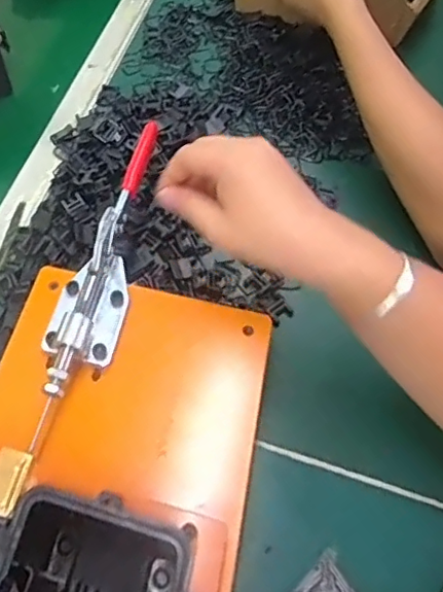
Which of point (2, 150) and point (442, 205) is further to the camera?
point (2, 150)

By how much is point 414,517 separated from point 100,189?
1.180 ft

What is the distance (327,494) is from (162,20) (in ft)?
1.818

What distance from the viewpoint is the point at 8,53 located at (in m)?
0.602

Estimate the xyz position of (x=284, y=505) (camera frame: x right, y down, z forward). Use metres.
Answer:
(0.040, 0.140, 0.459)

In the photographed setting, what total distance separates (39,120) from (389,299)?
467 mm

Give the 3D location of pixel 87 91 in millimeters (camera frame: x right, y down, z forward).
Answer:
(-154, -238, 623)

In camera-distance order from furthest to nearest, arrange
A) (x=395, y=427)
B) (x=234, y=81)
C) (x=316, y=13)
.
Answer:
(x=234, y=81), (x=316, y=13), (x=395, y=427)

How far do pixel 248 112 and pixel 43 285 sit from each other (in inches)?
12.35

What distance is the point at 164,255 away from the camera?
53.5 cm

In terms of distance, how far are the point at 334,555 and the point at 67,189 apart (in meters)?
0.362

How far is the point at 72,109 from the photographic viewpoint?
60.6 cm

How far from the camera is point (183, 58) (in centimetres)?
65.6

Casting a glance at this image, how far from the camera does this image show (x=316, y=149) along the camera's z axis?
60.3cm

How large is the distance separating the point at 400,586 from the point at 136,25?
61.8 cm

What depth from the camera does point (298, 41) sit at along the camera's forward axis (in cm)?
65.8

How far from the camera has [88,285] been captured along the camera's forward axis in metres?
0.404

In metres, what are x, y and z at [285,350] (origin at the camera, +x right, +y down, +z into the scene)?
(0.051, 0.040, 0.519)

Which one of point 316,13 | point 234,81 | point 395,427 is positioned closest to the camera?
point 395,427

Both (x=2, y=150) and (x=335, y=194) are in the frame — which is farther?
(x=2, y=150)

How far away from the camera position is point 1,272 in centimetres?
51.5

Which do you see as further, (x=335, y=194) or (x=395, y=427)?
(x=335, y=194)

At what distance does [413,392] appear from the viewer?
43.4 centimetres
